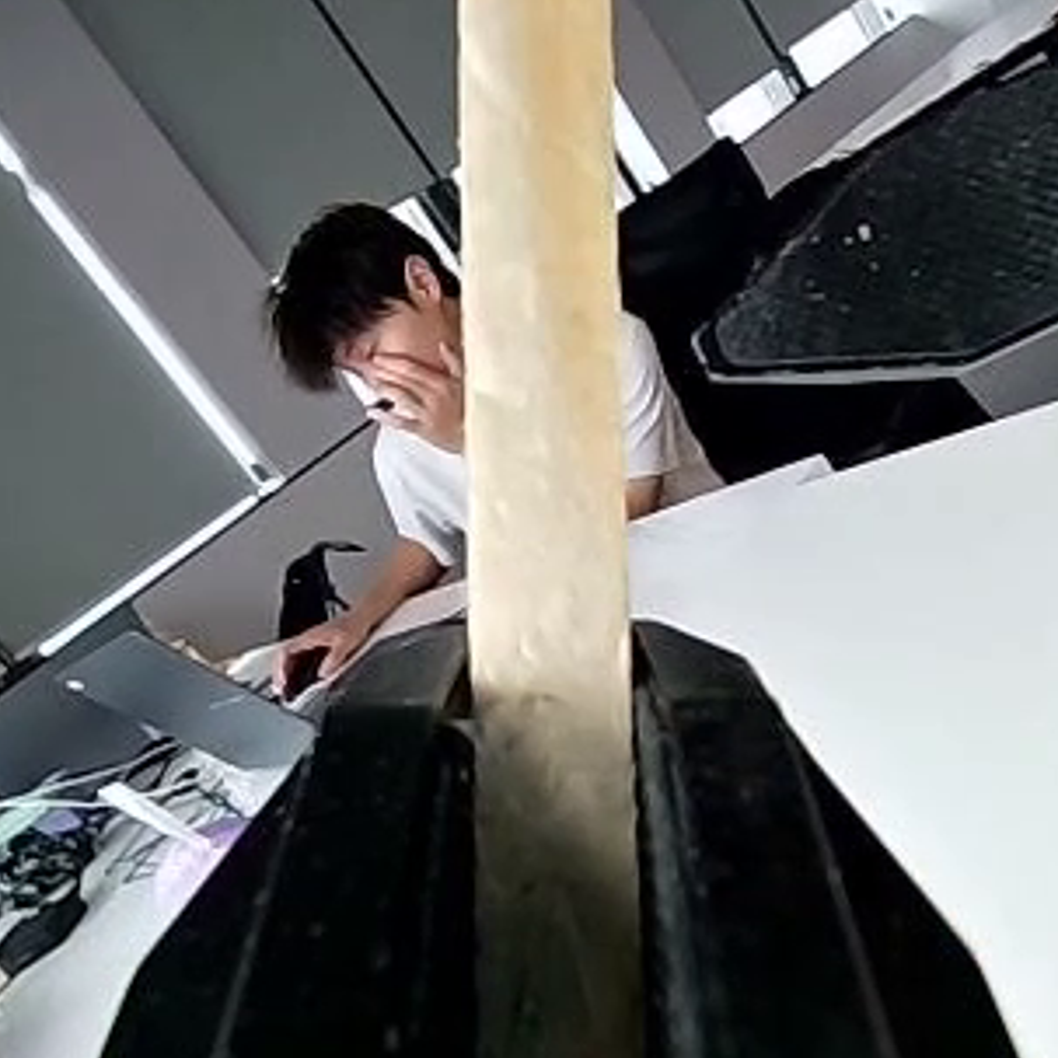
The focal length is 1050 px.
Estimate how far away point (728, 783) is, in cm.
6.8
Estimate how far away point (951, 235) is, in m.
0.126
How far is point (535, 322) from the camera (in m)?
0.085
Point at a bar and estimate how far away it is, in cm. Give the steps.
Pixel: (539, 305)
Edge pixels: (474, 513), (627, 512)
Size in the image = √((627 − 474)² + (513 − 512)²) = 153 px
Physical size ≈ 1.2 cm
Distance from the camera = focal length × physical size ÷ size in the image = 1050 × 1.2 ÷ 153 = 8.2 cm
